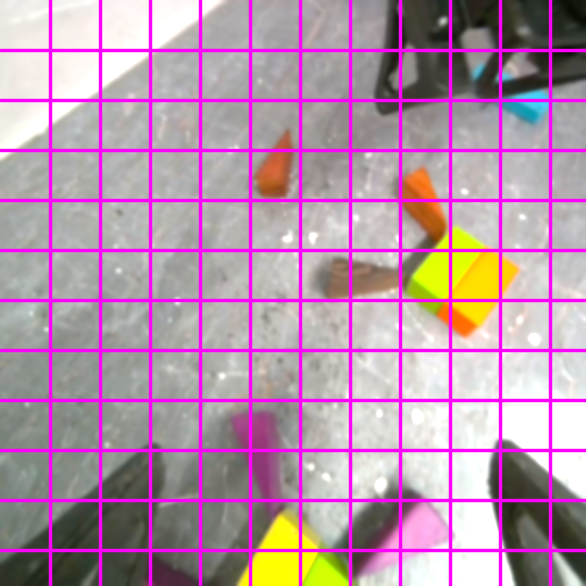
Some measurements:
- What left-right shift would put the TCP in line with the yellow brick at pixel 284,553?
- left: 1.0 inches
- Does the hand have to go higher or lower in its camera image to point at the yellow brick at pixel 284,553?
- down
